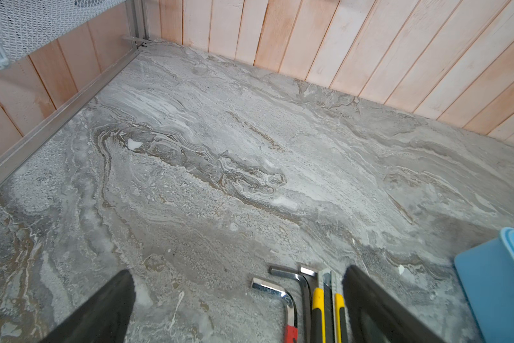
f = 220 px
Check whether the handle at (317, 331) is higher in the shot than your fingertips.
no
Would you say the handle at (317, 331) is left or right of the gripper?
right
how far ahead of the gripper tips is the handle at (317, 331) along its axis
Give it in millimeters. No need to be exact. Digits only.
49
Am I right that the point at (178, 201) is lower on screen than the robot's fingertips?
no
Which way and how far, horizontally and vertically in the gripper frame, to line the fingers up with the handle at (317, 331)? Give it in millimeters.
right: 76 / down: 139
